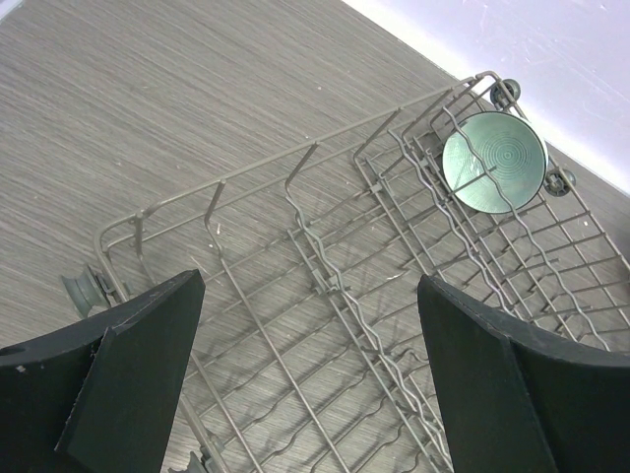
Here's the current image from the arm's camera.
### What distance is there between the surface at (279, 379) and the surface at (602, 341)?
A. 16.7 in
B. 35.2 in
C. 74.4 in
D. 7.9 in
A. 16.7 in

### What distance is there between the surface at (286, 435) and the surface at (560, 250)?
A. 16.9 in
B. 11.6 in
A. 16.9 in

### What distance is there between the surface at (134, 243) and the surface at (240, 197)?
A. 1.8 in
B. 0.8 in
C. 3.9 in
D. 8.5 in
C. 3.9 in

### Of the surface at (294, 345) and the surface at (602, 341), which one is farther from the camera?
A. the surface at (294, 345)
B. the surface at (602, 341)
B. the surface at (602, 341)

